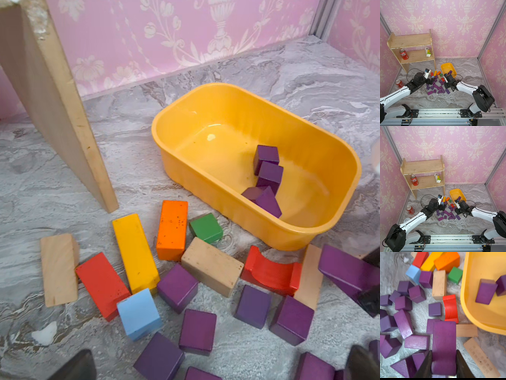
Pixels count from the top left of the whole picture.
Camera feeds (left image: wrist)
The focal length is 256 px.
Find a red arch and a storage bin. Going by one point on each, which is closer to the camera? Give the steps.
Red arch: pixel (270, 270), depth ≈ 28.1 cm
Storage bin: pixel (175, 121), depth ≈ 34.8 cm
Depths: 28.1 < 34.8
Closer to the camera: red arch
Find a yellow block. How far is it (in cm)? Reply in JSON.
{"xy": [134, 252], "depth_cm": 27.4}
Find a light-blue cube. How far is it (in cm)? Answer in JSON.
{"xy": [138, 313], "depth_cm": 22.8}
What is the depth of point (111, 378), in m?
0.224
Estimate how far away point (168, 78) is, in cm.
48.5
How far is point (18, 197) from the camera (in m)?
0.314
